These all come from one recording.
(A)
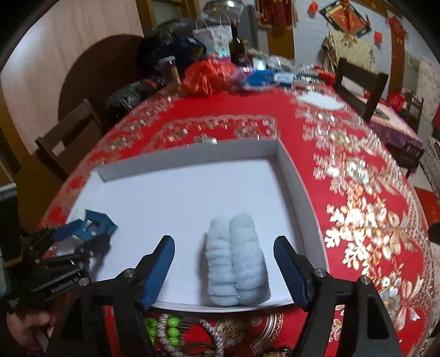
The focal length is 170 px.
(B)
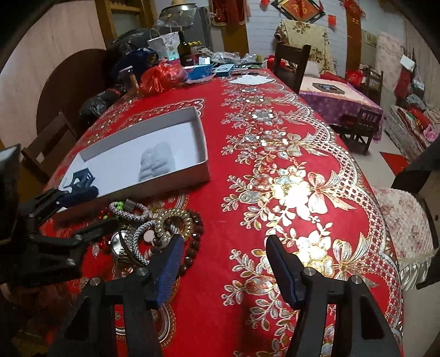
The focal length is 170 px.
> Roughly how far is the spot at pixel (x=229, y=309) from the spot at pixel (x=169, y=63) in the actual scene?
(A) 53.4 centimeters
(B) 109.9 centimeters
(B) 109.9 centimeters
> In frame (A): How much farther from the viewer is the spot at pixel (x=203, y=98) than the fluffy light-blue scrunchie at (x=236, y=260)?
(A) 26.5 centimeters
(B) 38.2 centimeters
(B) 38.2 centimeters
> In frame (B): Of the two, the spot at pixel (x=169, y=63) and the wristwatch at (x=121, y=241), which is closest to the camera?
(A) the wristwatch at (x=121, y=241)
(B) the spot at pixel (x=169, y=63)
(A) the wristwatch at (x=121, y=241)
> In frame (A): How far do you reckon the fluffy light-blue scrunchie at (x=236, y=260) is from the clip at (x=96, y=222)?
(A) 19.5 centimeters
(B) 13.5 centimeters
(A) 19.5 centimeters
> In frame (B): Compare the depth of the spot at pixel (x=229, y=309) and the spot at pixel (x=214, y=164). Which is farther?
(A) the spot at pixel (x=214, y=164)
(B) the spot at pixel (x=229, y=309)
(A) the spot at pixel (x=214, y=164)
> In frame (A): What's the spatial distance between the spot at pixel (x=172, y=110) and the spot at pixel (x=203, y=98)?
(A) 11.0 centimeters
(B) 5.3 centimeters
(A) 11.0 centimeters
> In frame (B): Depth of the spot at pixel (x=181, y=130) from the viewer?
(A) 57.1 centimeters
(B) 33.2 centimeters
(B) 33.2 centimeters
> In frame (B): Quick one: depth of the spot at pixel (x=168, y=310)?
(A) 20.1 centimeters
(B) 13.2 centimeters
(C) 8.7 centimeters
(B) 13.2 centimeters
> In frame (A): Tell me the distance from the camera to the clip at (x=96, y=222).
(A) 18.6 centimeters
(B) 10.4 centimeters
(A) 18.6 centimeters
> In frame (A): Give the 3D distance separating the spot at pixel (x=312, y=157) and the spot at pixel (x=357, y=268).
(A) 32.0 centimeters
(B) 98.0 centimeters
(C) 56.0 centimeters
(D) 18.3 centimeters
(D) 18.3 centimeters
